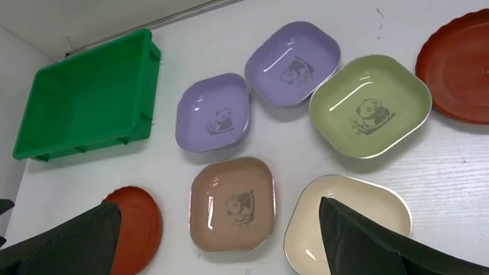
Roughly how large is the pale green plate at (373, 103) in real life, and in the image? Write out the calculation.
Actual size ≈ 14.3 cm
Opposite edges: (327, 139), (411, 73)
Apparent size = √((411 - 327)² + (139 - 73)²) = 107 px
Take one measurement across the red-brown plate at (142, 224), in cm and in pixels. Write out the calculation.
Actual size ≈ 16.1 cm
Opposite edges: (130, 186), (136, 274)
Apparent size = √((136 - 130)² + (274 - 186)²) = 88 px
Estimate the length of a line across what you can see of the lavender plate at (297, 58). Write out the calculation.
Actual size ≈ 14.2 cm
Opposite edges: (260, 94), (325, 33)
Apparent size = √((325 - 260)² + (94 - 33)²) = 89 px
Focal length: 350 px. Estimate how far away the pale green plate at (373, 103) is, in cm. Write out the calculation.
Distance = focal length · actual size / apparent size = 350 · 14.3 / 107 = 46.8 cm
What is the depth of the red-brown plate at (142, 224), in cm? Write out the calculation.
Distance = focal length · actual size / apparent size = 350 · 16.1 / 88 = 64.0 cm
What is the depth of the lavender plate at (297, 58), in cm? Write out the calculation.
Distance = focal length · actual size / apparent size = 350 · 14.2 / 89 = 55.8 cm
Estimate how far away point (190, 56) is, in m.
0.728
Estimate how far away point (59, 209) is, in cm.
74.8
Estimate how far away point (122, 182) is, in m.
0.689
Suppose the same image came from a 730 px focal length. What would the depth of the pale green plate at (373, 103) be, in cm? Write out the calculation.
Distance = focal length · actual size / apparent size = 730 · 14.3 / 107 = 97.6 cm
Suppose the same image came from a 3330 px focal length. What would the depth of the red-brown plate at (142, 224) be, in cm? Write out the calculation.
Distance = focal length · actual size / apparent size = 3330 · 16.1 / 88 = 609.2 cm
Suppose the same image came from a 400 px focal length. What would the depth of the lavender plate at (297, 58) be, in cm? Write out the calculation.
Distance = focal length · actual size / apparent size = 400 · 14.2 / 89 = 63.8 cm
